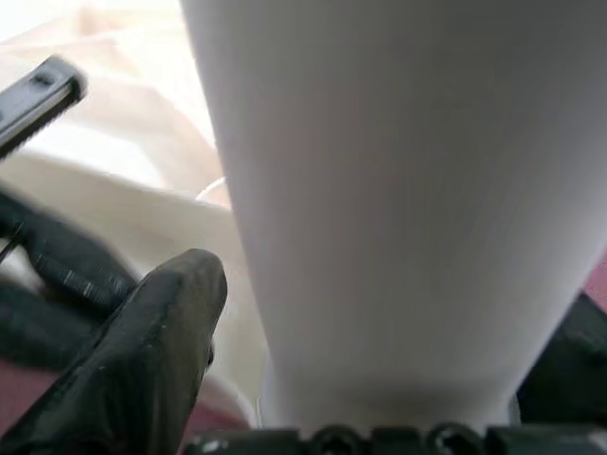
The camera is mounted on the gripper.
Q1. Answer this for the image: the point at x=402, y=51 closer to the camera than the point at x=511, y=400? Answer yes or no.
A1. Yes

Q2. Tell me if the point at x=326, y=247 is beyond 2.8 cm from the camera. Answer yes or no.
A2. Yes

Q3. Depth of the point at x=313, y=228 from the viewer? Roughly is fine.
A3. The depth is 6 cm.

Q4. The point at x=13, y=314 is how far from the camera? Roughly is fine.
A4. About 12 cm from the camera.

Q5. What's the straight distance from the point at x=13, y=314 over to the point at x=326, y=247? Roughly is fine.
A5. Best guess: 11 cm.

